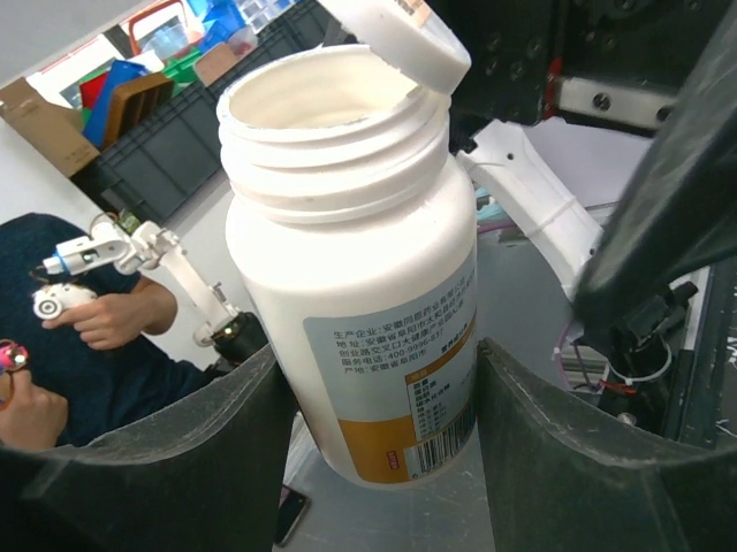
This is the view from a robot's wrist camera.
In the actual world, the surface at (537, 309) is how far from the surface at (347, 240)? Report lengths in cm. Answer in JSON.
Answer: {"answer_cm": 68.6}
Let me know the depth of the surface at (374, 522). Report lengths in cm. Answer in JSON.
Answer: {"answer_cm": 61.8}
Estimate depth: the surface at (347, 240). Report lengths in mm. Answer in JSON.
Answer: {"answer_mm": 83}
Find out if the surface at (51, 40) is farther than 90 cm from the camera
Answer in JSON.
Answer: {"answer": true}
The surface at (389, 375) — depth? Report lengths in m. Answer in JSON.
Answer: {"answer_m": 0.099}
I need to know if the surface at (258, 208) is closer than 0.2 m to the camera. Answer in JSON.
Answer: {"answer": true}
